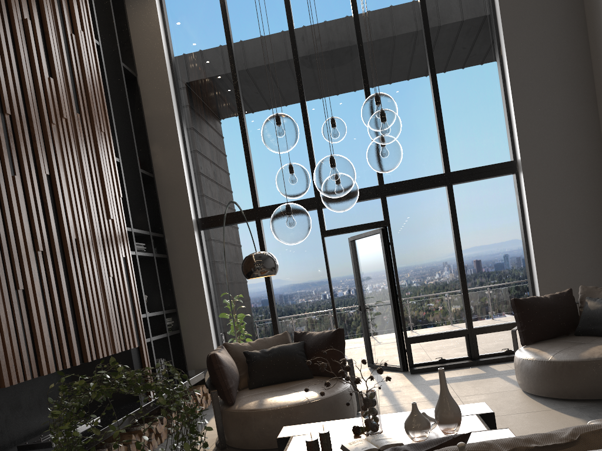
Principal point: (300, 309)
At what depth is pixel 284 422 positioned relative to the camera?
14.4ft

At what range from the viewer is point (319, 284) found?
23.2ft

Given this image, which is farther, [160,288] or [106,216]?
[160,288]

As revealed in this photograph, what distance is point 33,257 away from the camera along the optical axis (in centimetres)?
392

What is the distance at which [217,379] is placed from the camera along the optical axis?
4.67m

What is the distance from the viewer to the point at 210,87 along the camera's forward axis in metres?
7.09

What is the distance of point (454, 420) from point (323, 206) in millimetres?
4442

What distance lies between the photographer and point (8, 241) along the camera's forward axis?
371 centimetres

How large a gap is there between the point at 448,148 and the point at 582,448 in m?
5.93

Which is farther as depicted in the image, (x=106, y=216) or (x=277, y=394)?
(x=106, y=216)

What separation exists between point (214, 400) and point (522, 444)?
11.4 feet

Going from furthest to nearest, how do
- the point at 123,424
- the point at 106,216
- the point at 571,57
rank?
the point at 571,57 > the point at 106,216 > the point at 123,424

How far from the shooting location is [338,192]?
2.86m

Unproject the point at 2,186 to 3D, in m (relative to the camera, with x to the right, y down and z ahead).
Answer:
(-2.15, -0.88, 3.70)

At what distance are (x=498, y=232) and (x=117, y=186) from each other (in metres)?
4.71

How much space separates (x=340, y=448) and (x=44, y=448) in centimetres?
232

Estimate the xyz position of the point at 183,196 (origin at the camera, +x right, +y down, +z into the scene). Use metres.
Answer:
(-1.60, -1.53, 6.97)

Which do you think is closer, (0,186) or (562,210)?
(0,186)

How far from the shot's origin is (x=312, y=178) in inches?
271

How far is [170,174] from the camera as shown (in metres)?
6.97

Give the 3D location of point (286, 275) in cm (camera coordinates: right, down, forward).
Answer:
(-20, -46, 712)

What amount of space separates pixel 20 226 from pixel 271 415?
8.04 ft

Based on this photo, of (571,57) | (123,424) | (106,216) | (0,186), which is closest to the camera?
(0,186)
